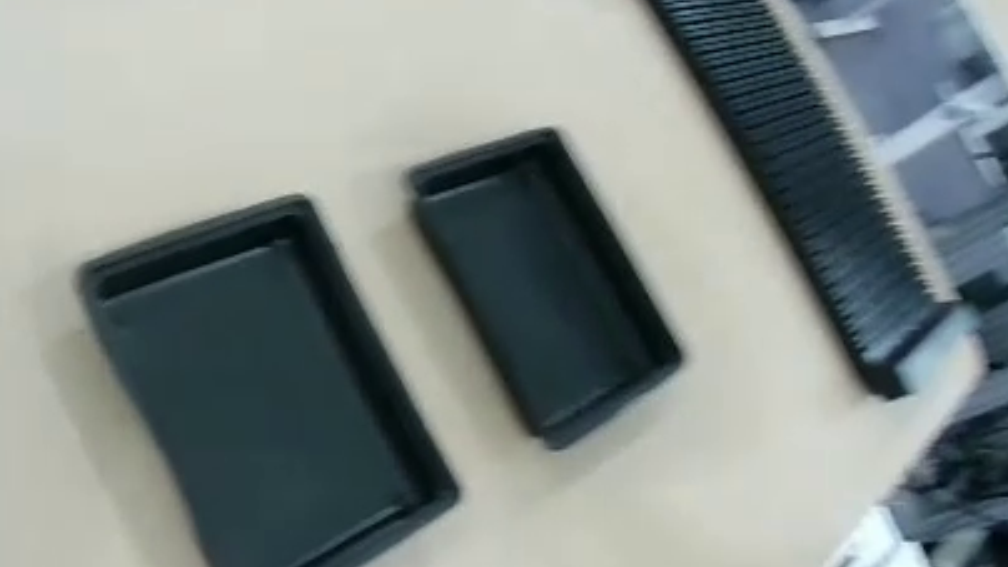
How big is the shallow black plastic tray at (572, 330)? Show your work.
Actual size ≈ 18.9 cm
Edge pixels: (475, 147), (615, 412)
Apparent size = √((615 - 475)² + (412 - 147)²) = 300 px
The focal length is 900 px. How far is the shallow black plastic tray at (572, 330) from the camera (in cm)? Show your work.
Depth = focal length × actual size / apparent size = 900 × 18.9 / 300 = 56.7 cm
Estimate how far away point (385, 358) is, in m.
0.472
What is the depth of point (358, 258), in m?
0.521
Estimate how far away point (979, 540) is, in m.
2.228
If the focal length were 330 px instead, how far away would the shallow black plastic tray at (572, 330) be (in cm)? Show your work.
Depth = focal length × actual size / apparent size = 330 × 18.9 / 300 = 20.8 cm
